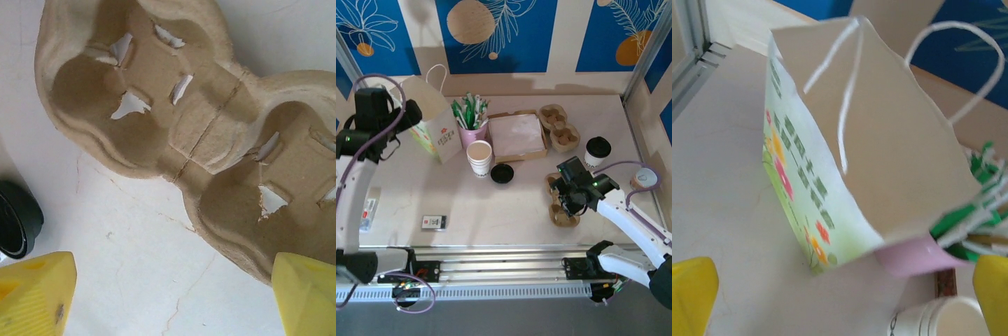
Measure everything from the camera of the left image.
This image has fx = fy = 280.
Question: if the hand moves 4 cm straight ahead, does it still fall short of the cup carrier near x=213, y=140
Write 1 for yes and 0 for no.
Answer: 1

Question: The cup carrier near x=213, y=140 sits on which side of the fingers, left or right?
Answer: Going by the photo, right.

